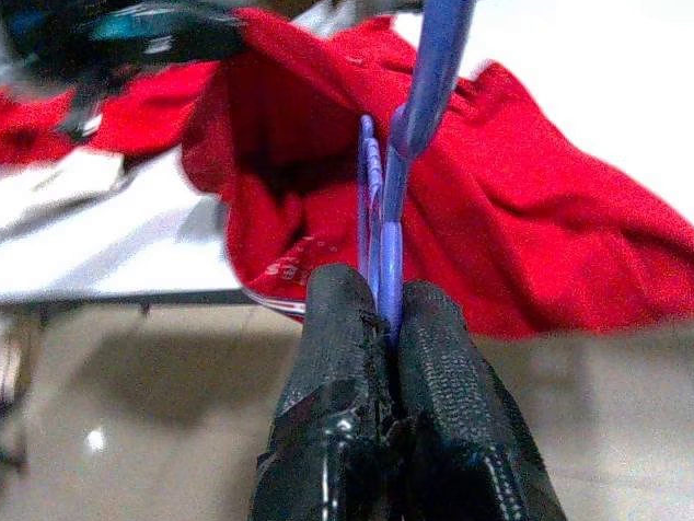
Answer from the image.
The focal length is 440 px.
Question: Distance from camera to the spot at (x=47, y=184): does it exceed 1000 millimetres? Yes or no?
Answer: no

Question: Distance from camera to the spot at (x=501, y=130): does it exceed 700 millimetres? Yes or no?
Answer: no

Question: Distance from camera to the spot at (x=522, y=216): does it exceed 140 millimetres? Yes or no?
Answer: yes

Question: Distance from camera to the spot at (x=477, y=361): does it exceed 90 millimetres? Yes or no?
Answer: no

